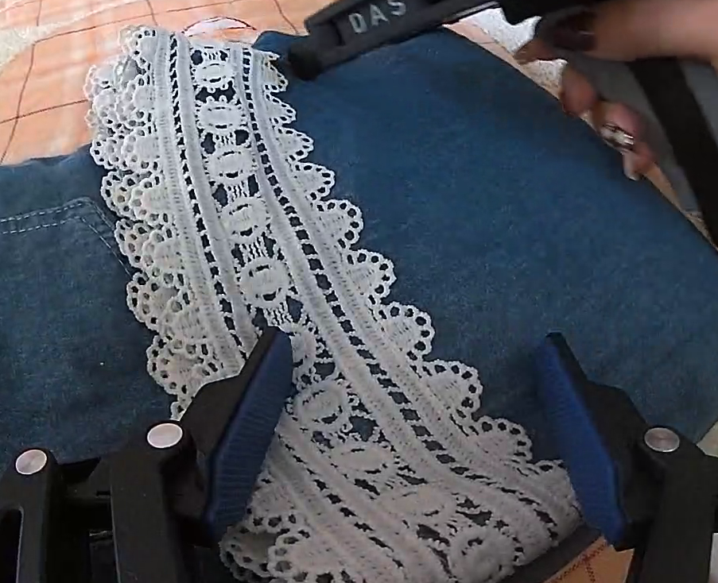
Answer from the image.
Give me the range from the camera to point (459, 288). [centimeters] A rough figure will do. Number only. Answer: 13
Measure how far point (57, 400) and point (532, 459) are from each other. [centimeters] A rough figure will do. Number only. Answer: 11
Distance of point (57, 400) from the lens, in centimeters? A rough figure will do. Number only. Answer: 10
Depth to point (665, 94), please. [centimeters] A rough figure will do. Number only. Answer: 12
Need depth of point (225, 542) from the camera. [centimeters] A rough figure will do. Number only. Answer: 9
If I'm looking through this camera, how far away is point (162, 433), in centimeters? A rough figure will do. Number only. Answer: 8
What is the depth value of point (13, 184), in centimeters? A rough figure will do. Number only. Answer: 13
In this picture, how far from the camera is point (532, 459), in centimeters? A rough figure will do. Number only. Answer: 11
